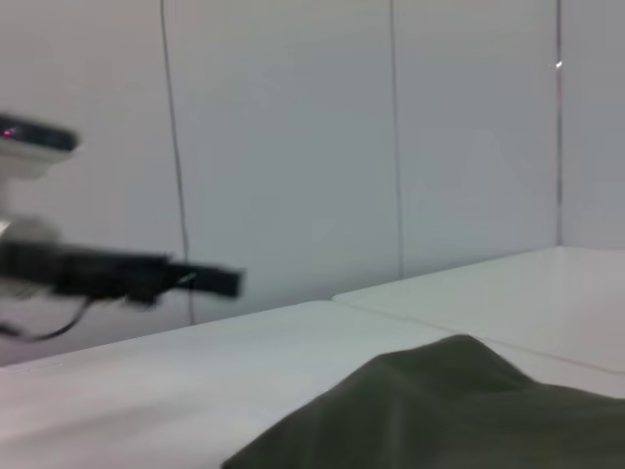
Depth to the spot at x=298, y=397, please. Answer in mm.

543

Depth to the spot at x=94, y=144, please. Answer in mm.

800

What's the distance to the spot at x=223, y=70 from the camera position? Answer in mm.

880

Depth to the spot at x=363, y=184, please. Answer in mm.

1026

Depth of the spot at x=254, y=202 from the viewer? Answer in mm.

926

